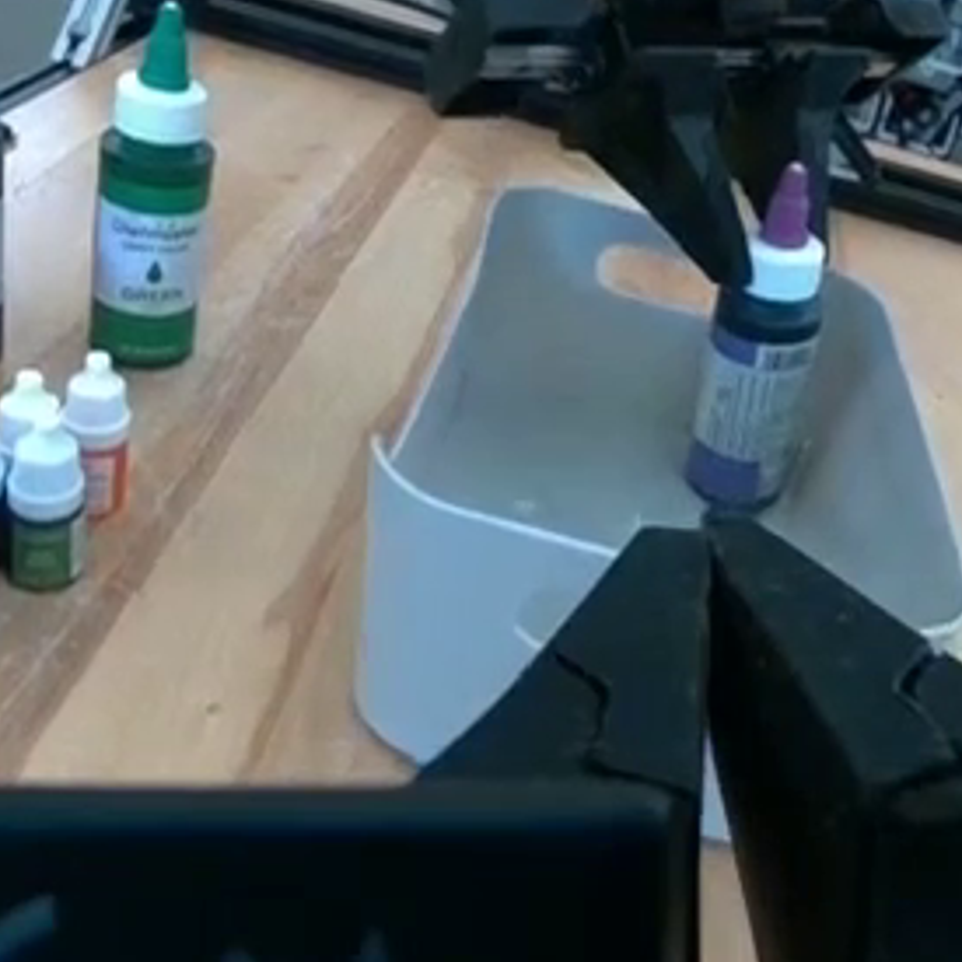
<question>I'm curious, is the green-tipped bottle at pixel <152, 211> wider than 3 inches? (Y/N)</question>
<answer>N</answer>
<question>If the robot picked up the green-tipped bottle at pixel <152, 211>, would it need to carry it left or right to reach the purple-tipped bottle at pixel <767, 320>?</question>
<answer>right</answer>
